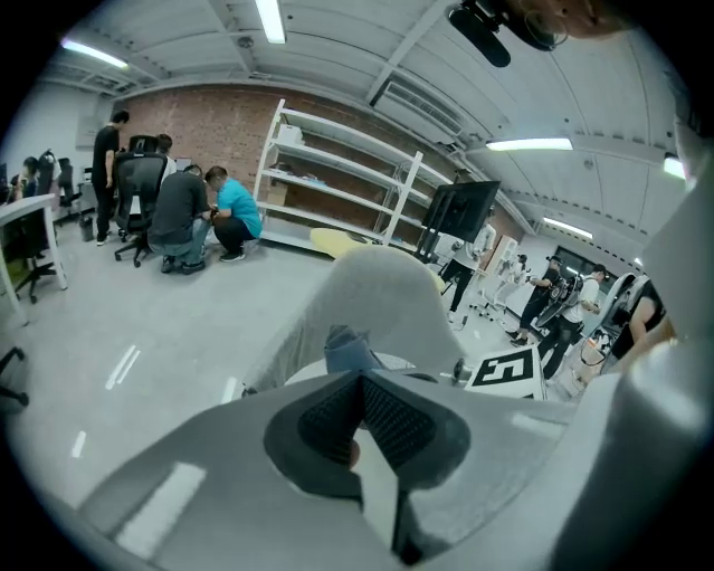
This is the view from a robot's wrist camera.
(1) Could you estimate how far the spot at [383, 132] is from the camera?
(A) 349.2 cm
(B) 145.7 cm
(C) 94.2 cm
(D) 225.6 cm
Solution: (D)
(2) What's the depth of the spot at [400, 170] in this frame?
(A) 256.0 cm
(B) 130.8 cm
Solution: (A)
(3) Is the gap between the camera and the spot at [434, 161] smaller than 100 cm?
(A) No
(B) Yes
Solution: (A)
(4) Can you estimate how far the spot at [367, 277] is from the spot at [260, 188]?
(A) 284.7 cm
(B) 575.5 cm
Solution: (A)
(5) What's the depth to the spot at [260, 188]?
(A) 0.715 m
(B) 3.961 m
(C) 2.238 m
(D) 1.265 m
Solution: (C)
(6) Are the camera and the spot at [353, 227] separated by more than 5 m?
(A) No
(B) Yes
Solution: (A)
